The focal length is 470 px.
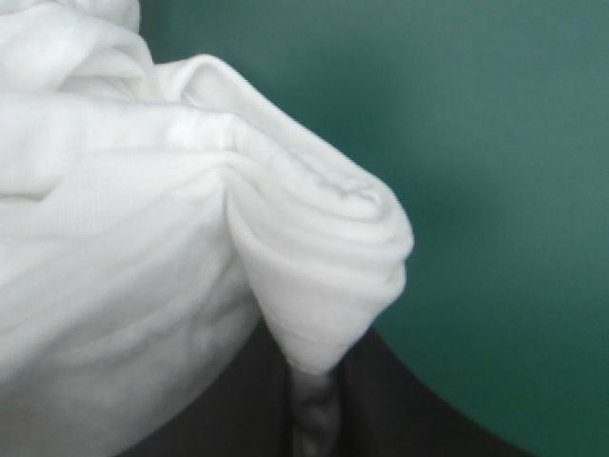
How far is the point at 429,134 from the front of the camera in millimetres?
149

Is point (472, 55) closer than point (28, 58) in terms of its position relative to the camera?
No

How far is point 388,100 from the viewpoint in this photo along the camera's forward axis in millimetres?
148

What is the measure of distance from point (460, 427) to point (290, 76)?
4.46 inches

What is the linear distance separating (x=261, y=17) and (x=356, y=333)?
0.10m

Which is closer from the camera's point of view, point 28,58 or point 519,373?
point 28,58

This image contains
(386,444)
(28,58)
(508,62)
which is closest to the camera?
(386,444)

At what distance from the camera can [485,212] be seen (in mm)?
154

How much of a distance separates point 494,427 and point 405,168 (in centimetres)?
10.4

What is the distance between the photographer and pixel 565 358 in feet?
0.54

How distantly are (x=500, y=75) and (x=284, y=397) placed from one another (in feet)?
0.37

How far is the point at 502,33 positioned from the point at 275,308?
106 millimetres

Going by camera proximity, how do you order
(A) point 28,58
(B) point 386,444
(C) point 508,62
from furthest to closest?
(C) point 508,62 → (A) point 28,58 → (B) point 386,444

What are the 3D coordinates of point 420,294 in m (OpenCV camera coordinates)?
(0.040, 0.031, 0.163)

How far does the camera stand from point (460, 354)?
0.17 m

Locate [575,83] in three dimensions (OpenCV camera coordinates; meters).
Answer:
(0.082, -0.037, 0.143)

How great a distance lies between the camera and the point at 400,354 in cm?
17.0

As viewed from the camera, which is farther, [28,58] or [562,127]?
[562,127]

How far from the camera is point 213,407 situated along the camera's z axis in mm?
73

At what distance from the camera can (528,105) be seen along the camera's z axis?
0.14 m

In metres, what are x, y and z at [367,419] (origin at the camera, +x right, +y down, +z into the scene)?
(0.009, 0.031, 0.068)

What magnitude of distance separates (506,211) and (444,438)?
0.11 metres

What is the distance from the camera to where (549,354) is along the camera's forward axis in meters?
0.17
